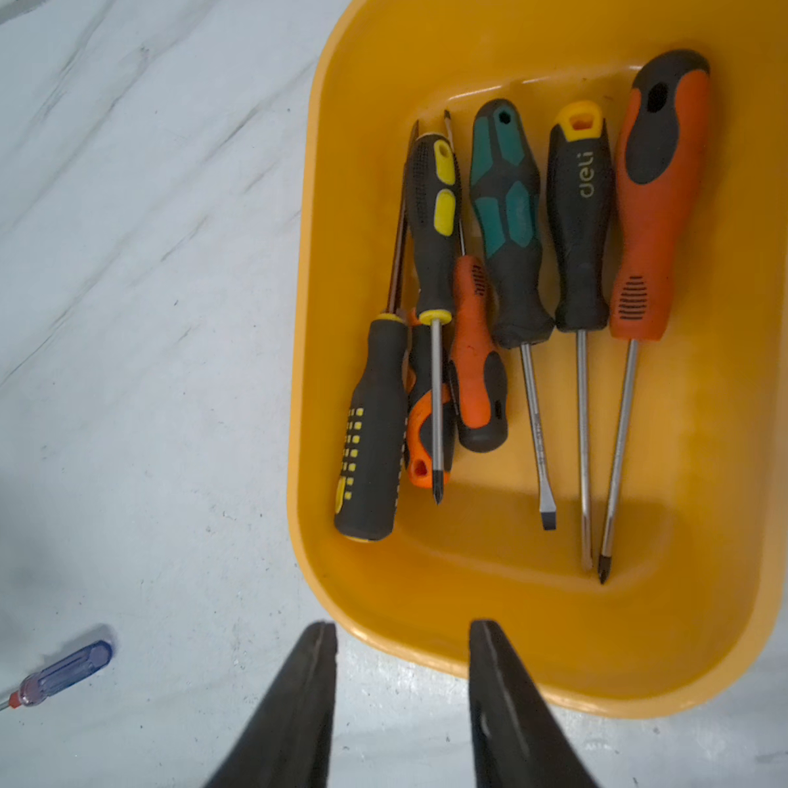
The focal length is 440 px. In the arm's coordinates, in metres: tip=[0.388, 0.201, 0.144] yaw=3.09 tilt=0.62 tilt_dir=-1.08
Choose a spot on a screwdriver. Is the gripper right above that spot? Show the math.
Screwdriver: at (50, 681)
Going straight down, the gripper lands at: (497, 524)
Offset right in the picture: about -0.307 m
Offset up in the picture: about -0.124 m
Picture right, in the arm's axes = (cos(yaw), sin(yaw)) = (cos(3.09), sin(3.09)) = (-0.999, 0.052)
Picture up, in the arm's axes = (-sin(yaw), cos(yaw)) = (-0.052, -0.999)
Move = offset right * picture right + offset up * picture up = -0.307 * (-0.999, 0.052) + (-0.124) * (-0.052, -0.999) = (0.313, 0.108) m
New position = tip + move = (0.388, 0.201) + (0.313, 0.108) = (0.701, 0.309) m
Length of the move = sqrt(0.313^2 + 0.108^2) = 0.331 m
Lined up (within 0.02 m)? 0.331 >= 0.02, so no
